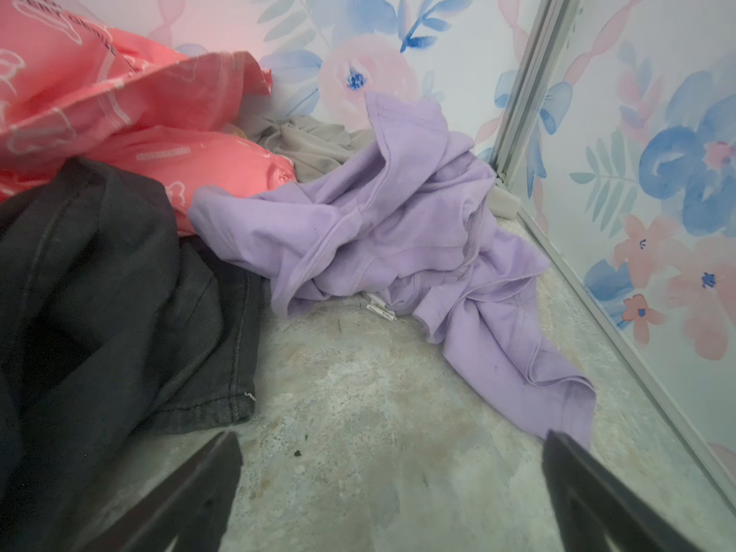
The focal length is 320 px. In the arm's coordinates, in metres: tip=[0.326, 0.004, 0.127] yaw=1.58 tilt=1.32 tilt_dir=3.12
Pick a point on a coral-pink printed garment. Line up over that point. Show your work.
Coral-pink printed garment: at (64, 86)
Going straight down, the gripper lands at: (362, 544)
Offset right in the image ≈ -0.211 m
Offset up in the image ≈ 0.189 m
Image right, in the arm's axes = (cos(yaw), sin(yaw)) = (cos(1.58), sin(1.58)) = (-0.009, 1.000)
Image up, in the arm's axes = (-sin(yaw), cos(yaw)) = (-1.000, -0.009)
Move = offset right × image right + offset up × image up = -0.211 × (-0.009, 1.000) + 0.189 × (-1.000, -0.009) = (-0.187, -0.213) m
New position = tip + move = (0.326, 0.004) + (-0.187, -0.213) = (0.139, -0.209) m
Distance to move = √((-0.187)² + (-0.213)²) = 0.283 m
Lined up to begin with (within 0.02 m)? 0.283 ≥ 0.02, so no
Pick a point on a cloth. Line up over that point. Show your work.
Cloth: at (388, 228)
Going straight down, the gripper lands at: (362, 544)
Offset right in the image ≈ 0.003 m
Offset up in the image ≈ 0.151 m
Image right, in the arm's axes = (cos(yaw), sin(yaw)) = (cos(1.58), sin(1.58)) = (-0.009, 1.000)
Image up, in the arm's axes = (-sin(yaw), cos(yaw)) = (-1.000, -0.009)
Move = offset right × image right + offset up × image up = 0.003 × (-0.009, 1.000) + 0.151 × (-1.000, -0.009) = (-0.151, 0.002) m
New position = tip + move = (0.326, 0.004) + (-0.151, 0.002) = (0.175, 0.006) m
Distance to move = √((-0.151)² + 0.002²) = 0.151 m
Lined up to begin with (within 0.02 m)? 0.151 ≥ 0.02, so no
